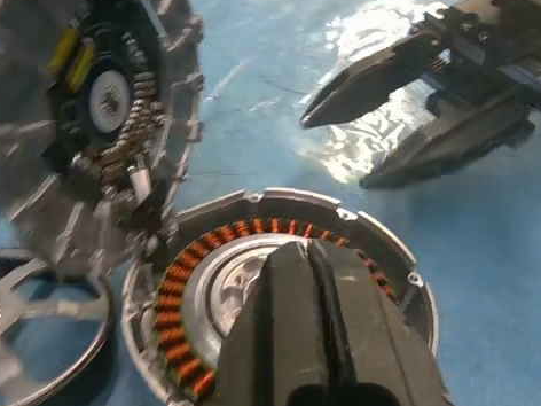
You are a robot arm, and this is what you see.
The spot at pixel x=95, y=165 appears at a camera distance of 12.3 centimetres.
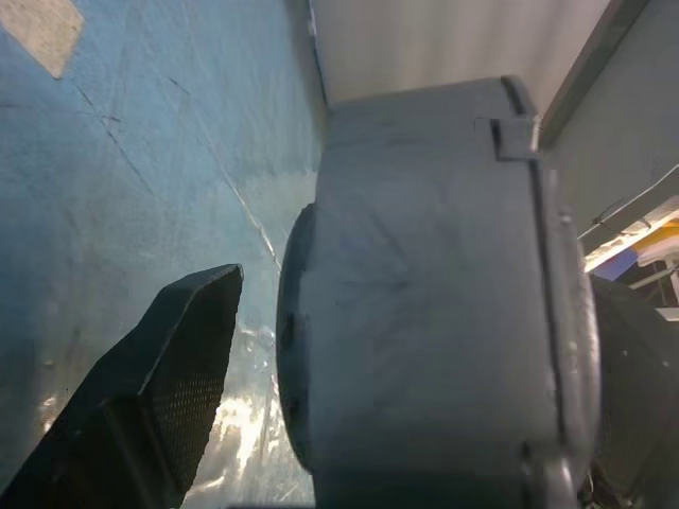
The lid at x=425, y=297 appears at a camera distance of 5.7 centimetres.
